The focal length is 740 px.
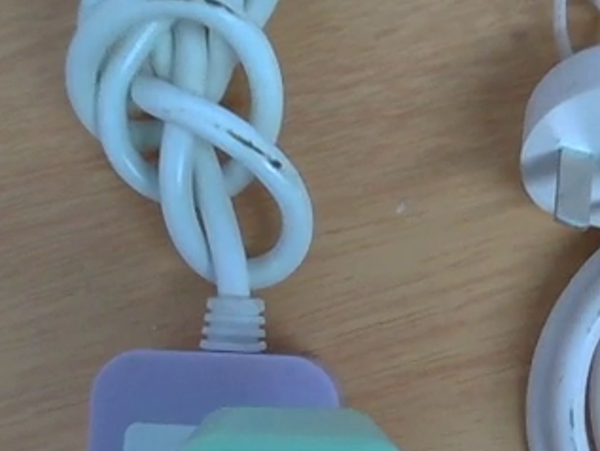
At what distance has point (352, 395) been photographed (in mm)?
166

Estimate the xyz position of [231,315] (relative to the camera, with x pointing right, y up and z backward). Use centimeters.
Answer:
(-1.5, -1.9, -15.8)

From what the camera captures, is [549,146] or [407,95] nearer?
[549,146]

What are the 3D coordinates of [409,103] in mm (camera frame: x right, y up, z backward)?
(26, 28, -178)

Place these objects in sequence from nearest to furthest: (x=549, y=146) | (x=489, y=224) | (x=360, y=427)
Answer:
(x=360, y=427), (x=549, y=146), (x=489, y=224)

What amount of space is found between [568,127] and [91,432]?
4.32 inches

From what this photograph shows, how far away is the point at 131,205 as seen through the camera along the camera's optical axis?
0.178 metres

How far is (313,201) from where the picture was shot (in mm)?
175

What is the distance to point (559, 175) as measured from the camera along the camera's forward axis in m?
0.145

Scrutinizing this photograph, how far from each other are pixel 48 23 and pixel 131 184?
52 millimetres

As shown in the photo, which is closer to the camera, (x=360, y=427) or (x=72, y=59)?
(x=360, y=427)

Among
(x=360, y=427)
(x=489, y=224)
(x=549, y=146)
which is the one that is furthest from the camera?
(x=489, y=224)

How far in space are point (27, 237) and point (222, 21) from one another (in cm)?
7.2

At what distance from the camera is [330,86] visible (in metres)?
0.180

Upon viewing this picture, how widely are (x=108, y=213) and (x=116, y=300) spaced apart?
2.1 cm

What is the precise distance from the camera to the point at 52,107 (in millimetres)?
185

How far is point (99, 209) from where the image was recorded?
179 mm

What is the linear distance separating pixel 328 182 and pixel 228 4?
0.047 meters

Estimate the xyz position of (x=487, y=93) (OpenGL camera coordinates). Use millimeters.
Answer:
(43, 30, -177)

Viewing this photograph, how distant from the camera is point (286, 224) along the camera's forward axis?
15.9 cm

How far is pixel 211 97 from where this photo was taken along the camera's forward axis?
0.160m

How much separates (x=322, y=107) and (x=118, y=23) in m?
0.051

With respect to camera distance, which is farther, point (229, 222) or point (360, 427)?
point (229, 222)
